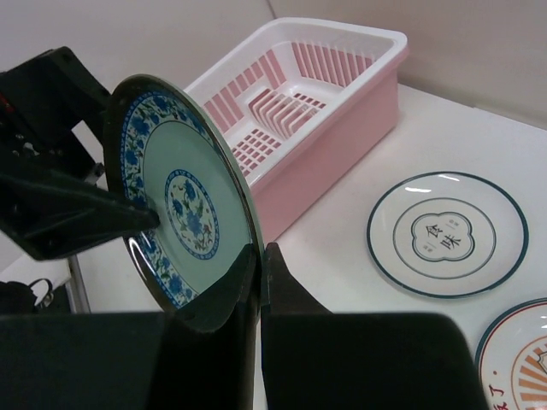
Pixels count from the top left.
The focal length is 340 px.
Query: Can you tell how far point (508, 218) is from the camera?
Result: Around 39.5 cm.
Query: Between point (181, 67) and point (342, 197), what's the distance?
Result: Around 51.2 cm.
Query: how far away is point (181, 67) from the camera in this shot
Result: Around 77.5 cm.
